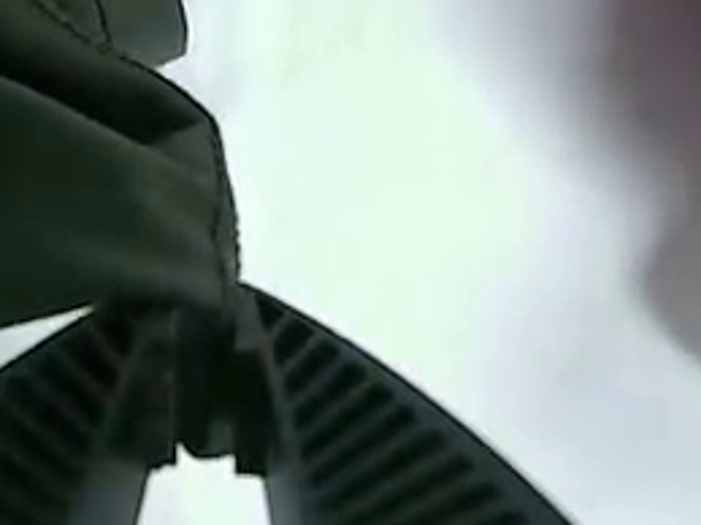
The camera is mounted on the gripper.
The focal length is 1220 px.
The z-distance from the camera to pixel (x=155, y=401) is 5 in.
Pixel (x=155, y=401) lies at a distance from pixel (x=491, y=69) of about 4 in.
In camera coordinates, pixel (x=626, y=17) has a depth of 8 in.
